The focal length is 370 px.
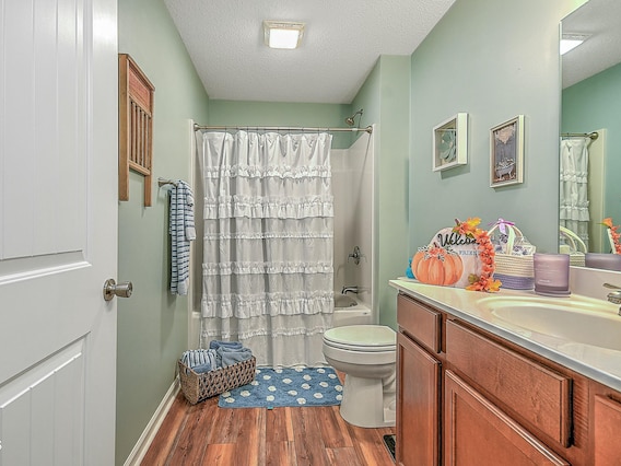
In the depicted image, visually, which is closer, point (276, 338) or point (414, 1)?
point (414, 1)

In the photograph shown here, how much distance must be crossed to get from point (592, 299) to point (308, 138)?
2.13 meters

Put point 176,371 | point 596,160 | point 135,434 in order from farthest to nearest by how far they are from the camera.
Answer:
point 176,371
point 135,434
point 596,160

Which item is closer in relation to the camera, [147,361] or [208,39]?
[147,361]

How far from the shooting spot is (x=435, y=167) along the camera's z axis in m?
2.27

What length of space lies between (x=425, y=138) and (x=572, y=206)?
1250 millimetres

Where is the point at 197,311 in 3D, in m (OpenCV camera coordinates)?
(-0.90, 0.62, 2.86)

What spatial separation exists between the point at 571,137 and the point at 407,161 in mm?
1419

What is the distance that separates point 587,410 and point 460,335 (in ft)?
1.42

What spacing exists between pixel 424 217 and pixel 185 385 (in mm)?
1913

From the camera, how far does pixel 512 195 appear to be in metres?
1.67

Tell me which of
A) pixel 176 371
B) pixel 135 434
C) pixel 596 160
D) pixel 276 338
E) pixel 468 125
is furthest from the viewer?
pixel 276 338

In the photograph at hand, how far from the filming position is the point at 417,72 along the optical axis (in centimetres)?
263

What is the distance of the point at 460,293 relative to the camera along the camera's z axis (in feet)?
4.53

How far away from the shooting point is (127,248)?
4.97 feet

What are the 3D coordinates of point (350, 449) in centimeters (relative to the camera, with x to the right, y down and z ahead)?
(20, 108, 184)

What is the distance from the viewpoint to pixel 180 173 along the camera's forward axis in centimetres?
249

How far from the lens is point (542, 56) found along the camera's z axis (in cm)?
148

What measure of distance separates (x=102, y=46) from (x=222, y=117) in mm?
2846

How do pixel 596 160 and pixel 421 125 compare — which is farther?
pixel 421 125

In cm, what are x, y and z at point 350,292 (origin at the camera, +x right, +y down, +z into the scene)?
(38, 57, 349)

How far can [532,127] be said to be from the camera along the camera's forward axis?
1532 millimetres

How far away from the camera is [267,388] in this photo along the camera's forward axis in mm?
2466
